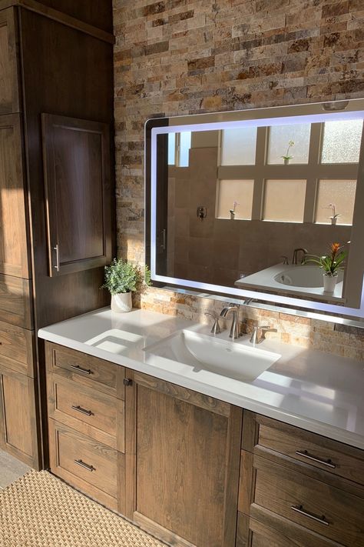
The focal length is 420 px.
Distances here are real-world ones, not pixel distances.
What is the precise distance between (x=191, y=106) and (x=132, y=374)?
133cm

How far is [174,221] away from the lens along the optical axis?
2.24 meters

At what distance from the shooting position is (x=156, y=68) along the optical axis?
2.21 metres

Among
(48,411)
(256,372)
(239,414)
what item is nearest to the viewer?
(239,414)

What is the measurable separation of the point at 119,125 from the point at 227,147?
75 centimetres

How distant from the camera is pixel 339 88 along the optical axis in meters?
1.70

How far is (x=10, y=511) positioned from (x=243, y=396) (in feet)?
4.63

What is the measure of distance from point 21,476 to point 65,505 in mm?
347

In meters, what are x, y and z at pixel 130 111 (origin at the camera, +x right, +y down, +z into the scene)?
(-0.28, -0.90, 2.34)

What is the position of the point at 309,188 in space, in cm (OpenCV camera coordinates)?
(53, -36, 177)

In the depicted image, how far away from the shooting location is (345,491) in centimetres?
133

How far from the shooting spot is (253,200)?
1.94 metres

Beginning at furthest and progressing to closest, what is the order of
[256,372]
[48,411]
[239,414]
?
1. [48,411]
2. [256,372]
3. [239,414]

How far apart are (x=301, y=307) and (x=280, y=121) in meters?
0.82

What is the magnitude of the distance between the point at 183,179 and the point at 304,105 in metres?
0.68

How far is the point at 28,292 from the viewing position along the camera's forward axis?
211cm

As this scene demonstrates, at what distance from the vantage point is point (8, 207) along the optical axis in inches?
82.1

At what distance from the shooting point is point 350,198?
1.69 m

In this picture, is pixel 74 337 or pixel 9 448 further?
pixel 9 448

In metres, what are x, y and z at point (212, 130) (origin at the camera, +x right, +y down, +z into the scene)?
(0.15, -0.69, 2.04)

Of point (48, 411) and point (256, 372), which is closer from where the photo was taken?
point (256, 372)

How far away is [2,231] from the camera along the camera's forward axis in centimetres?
216

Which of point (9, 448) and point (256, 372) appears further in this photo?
point (9, 448)
